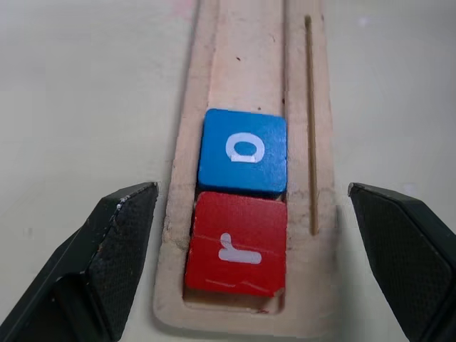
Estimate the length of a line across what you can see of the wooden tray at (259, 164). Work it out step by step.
Actual size: about 6.1 cm
Edges: (174, 159), (333, 170)
Size in the image = sqrt((333 - 174)^2 + (170 - 159)^2) = 159 px
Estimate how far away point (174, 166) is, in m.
0.10
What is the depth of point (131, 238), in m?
0.08
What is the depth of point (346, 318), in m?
0.09
